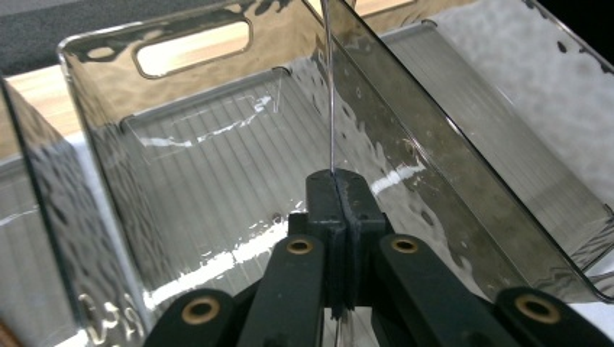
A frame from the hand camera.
* **the spot at <45, 161>-the spot at <113, 88> closer to camera:** the spot at <45, 161>
* **the spot at <448, 133> depth estimate:** 0.186 m
* **relative depth the spot at <144, 74> wrt the spot at <551, 304>:** 0.165 m
* **the spot at <202, 233> distance to camera:** 0.212 m
* **the spot at <391, 172> camera range:** 0.211 m
